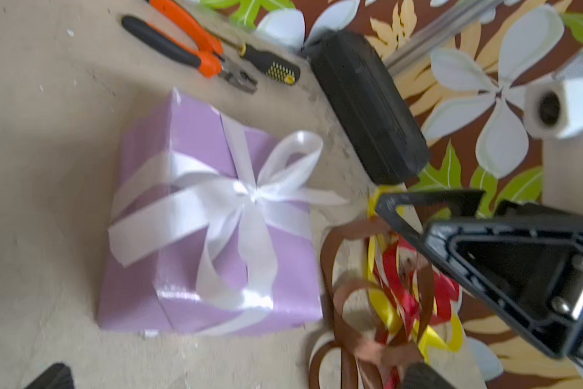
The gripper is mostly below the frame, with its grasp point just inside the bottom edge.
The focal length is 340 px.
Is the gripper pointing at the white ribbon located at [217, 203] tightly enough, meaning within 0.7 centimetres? no
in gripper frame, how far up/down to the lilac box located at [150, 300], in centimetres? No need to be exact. The TCP, moving up or down in the gripper's own frame to center on the lilac box located at [150, 300], needs to go 3 centimetres down.
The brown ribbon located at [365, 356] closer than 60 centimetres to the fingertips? yes
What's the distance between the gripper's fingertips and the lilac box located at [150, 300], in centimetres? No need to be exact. 9 centimetres away.
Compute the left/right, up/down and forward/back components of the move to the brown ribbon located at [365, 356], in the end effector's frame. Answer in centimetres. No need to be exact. You'd move 12 centimetres right, 19 centimetres down and 16 centimetres forward.
